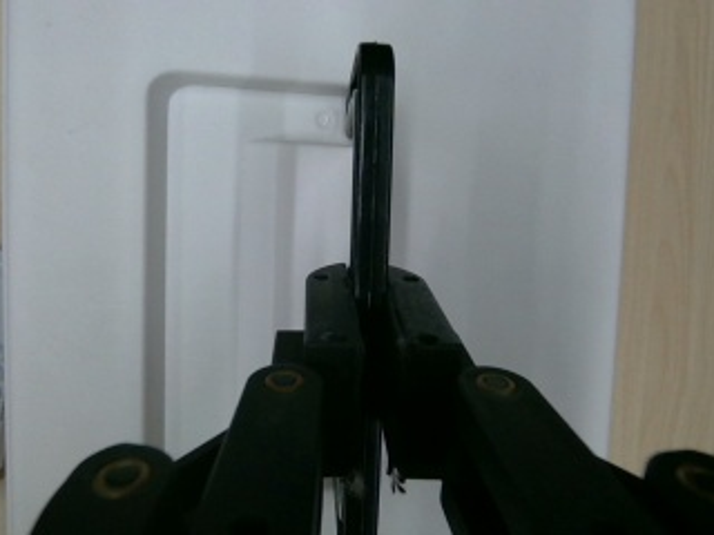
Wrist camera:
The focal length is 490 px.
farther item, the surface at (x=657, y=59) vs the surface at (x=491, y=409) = The surface at (x=657, y=59).
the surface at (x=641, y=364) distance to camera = 35.7 cm.
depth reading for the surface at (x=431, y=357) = 7.8 cm.
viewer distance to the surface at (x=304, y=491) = 5.2 cm.
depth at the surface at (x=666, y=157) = 34.4 cm.
